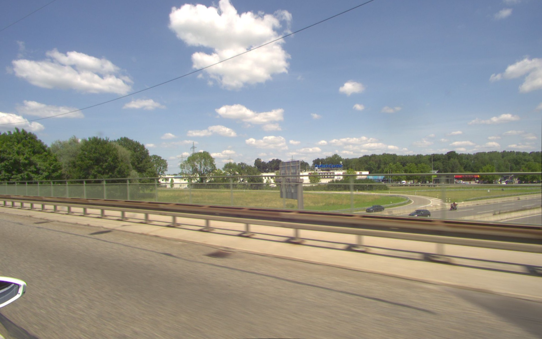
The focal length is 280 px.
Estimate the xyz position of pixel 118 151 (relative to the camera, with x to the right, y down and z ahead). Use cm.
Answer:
(-3673, -537, 6648)

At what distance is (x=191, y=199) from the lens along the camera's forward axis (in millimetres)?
12472

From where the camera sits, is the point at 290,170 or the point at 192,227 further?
the point at 290,170

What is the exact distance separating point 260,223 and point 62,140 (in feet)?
288

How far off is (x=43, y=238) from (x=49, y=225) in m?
2.62

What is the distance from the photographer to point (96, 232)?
771 cm

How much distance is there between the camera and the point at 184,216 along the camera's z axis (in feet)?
23.8

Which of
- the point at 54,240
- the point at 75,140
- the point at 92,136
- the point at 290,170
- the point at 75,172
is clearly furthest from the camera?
the point at 75,140

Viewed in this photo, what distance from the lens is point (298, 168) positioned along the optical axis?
31374 mm

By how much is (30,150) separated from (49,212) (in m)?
40.5

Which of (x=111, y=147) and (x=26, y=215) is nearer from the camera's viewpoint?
(x=26, y=215)

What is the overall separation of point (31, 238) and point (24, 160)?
44354 millimetres

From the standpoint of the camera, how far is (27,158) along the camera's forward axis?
4201cm

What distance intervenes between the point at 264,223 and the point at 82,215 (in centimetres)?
875

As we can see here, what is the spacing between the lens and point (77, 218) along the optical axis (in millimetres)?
10092

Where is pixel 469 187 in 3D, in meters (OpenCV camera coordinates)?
(5.02, 0.31, 7.02)

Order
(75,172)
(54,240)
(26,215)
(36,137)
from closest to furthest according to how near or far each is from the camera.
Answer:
(54,240) < (26,215) < (36,137) < (75,172)

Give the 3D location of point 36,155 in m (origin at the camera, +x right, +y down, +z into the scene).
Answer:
(-37.50, -2.90, 44.31)

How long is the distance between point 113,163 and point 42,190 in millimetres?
48000

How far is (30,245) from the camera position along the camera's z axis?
20.7ft

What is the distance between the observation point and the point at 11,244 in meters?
6.42

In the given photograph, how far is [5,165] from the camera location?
40.1 m

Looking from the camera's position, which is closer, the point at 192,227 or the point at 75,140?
the point at 192,227
